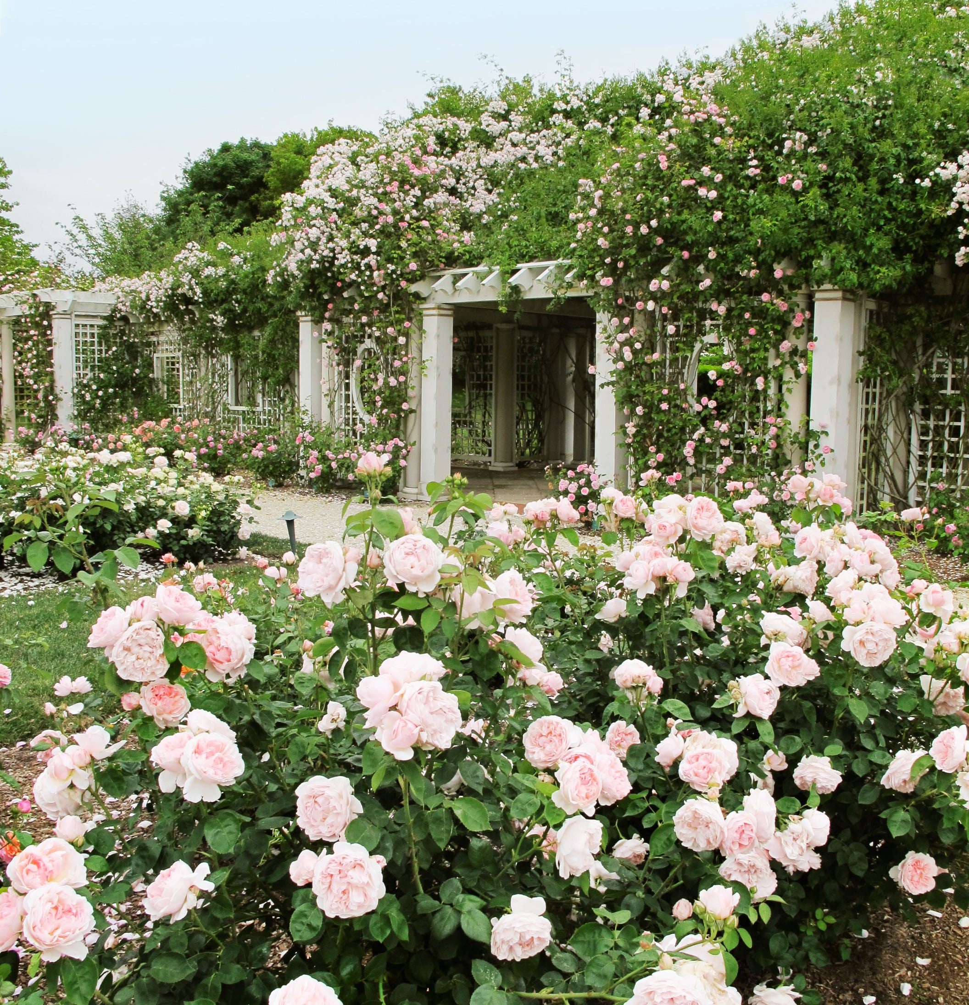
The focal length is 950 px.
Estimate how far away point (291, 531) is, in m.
3.873
